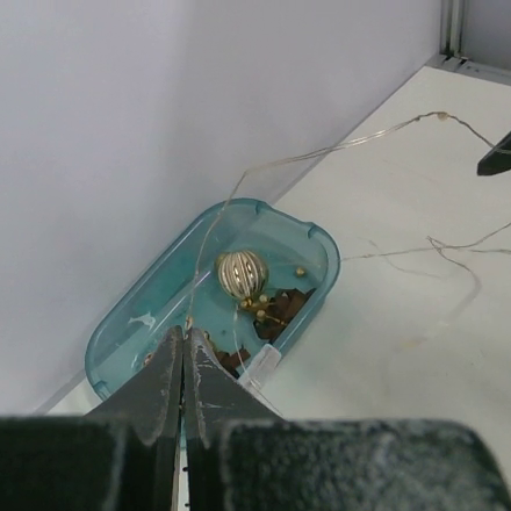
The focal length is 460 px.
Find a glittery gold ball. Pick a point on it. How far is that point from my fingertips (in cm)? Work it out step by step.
Where the fingertips would meet: pixel (184, 335), depth: about 14.9 cm
Glittery gold ball: pixel (240, 271), depth: about 65.5 cm
Forward = object depth - fingertip depth = 65.5 - 14.9 = 50.6 cm
Right of the fingertips: about 7.5 cm
Down from the fingertips: about -3.2 cm
Straight-line distance = sqrt(forward^2 + right^2 + down^2) = sqrt(50.6^2 + 7.5^2 + (-3.2)^2) = 51.3 cm
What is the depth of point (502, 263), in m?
0.582
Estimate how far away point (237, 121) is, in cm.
66.6
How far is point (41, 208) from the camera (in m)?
0.564
